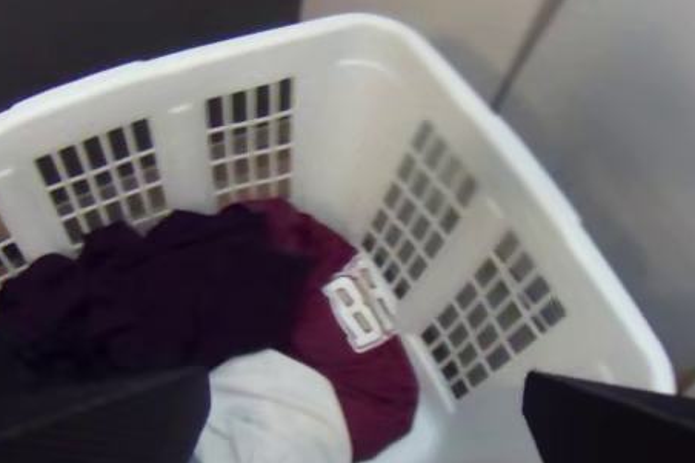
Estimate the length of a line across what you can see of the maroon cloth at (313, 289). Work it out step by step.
True span ≈ 26.9 cm
Edge pixels: (269, 200), (391, 444)
Apparent span = √((391 − 269)² + (444 − 200)²) = 273 px
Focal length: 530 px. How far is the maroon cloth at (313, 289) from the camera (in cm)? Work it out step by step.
Distance from the camera = focal length × true span ÷ apparent span = 530 × 26.9 ÷ 273 = 52.2 cm
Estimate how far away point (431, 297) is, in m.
0.509
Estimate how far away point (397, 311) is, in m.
0.561
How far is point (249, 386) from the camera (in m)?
0.470
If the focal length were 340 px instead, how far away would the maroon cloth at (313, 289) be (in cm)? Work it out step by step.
Distance from the camera = focal length × true span ÷ apparent span = 340 × 26.9 ÷ 273 = 33.5 cm
